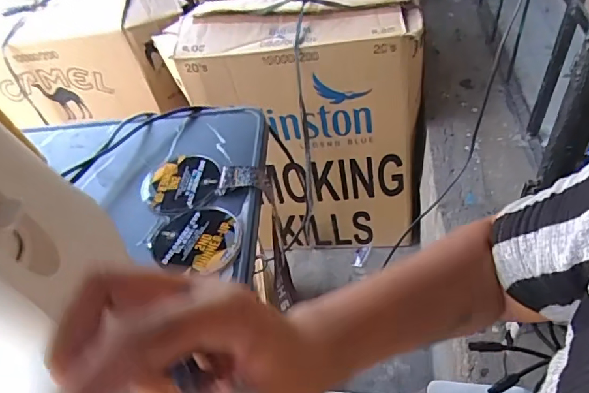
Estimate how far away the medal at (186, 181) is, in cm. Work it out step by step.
Endpoints: (141, 197), (222, 170)
Real span ≈ 8.1 cm
Span in the image = √((222 - 141)² + (197 - 170)²) = 85 px
Focal length ≈ 480 px
Distance from the camera = focal length · real span / span in the image = 480 · 8.1 / 85 = 45.7 cm
